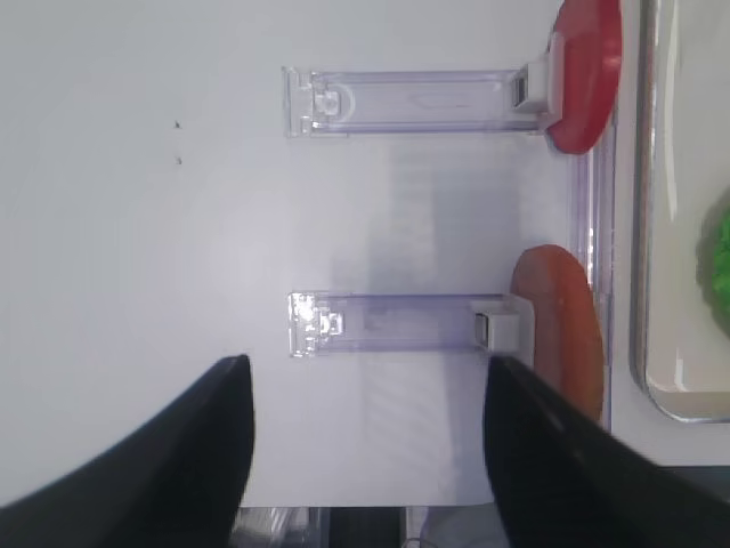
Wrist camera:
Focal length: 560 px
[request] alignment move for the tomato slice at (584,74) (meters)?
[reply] Right: 0.101 m, up: 0.050 m.
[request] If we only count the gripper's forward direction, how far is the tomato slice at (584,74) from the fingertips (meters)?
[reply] 0.166 m.
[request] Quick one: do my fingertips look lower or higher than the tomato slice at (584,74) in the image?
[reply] Lower.
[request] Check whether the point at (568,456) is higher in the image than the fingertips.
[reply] No.
